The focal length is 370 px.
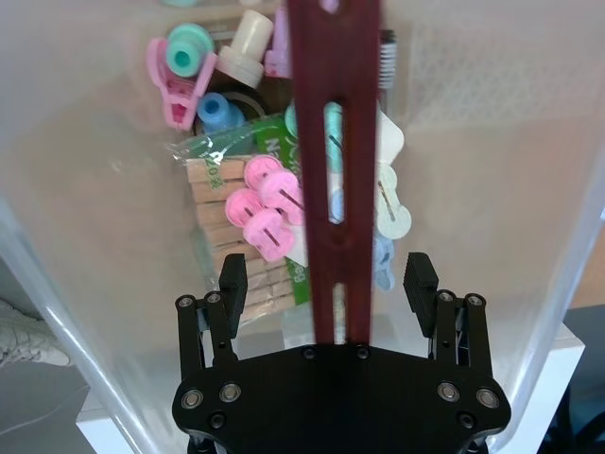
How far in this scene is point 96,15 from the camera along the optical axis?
8.01 inches

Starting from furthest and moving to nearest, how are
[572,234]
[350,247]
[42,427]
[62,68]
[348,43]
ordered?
[42,427] > [572,234] > [62,68] > [350,247] > [348,43]

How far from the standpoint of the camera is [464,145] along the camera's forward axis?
27.6cm

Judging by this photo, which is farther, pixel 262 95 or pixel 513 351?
pixel 513 351

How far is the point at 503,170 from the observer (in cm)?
29.2

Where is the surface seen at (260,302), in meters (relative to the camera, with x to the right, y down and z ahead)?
(-0.031, 0.057, 0.284)

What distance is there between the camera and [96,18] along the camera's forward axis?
20.4 cm

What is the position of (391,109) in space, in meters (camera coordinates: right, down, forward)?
(0.063, -0.081, 0.255)

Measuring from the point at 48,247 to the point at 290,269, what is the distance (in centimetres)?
18.3

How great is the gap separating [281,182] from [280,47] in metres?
0.075

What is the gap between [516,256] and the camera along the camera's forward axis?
343mm

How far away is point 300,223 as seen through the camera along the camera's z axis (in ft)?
0.791

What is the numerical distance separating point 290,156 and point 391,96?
3.22 inches

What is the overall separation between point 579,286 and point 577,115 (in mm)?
193

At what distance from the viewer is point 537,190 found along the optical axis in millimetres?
306

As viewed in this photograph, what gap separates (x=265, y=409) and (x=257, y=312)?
0.608ft

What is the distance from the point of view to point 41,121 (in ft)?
0.753

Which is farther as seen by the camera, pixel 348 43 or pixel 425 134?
pixel 425 134

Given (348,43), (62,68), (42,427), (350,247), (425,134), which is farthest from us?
(42,427)

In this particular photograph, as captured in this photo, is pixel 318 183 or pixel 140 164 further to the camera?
pixel 140 164

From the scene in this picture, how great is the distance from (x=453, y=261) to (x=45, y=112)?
13.09 inches

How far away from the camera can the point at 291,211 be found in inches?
9.20

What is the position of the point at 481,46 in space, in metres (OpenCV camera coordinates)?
(0.118, -0.118, 0.240)
